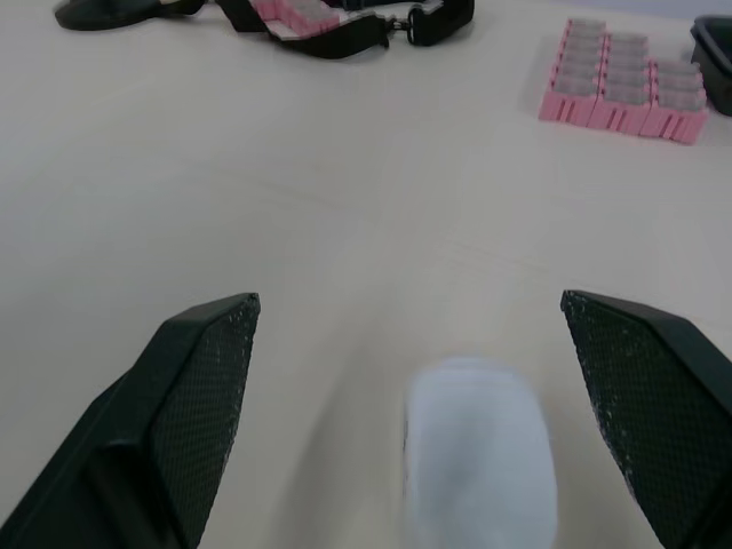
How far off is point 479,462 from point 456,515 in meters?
0.01

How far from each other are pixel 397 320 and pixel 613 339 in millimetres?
93

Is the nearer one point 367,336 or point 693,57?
point 367,336

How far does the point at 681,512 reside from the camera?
64 millimetres

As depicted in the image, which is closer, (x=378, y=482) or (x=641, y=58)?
(x=378, y=482)

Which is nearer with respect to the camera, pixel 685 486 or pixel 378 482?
pixel 685 486

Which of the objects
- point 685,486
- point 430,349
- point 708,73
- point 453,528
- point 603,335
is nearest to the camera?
point 685,486

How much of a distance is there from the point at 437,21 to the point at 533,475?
378 mm

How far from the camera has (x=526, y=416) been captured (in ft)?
0.43

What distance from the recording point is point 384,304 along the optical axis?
17.5 centimetres

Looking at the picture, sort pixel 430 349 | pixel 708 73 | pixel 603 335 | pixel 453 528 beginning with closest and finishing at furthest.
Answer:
pixel 603 335
pixel 453 528
pixel 430 349
pixel 708 73

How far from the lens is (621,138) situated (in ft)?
0.84

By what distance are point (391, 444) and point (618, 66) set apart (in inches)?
11.85

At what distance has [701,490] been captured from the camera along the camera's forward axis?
0.197 feet

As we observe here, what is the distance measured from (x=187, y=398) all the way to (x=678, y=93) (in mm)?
327

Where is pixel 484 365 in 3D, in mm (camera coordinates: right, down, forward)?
(39, 29, 146)

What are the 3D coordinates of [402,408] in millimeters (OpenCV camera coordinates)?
(11, 42, 141)

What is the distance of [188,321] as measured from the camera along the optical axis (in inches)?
2.91

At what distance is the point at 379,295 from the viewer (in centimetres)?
17.8

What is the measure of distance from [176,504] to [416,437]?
0.280 ft

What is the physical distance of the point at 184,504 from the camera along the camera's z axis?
6.4 cm

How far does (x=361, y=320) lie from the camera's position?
0.17 metres

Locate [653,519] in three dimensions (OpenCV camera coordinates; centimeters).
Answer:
(4.5, 3.8, 6.9)
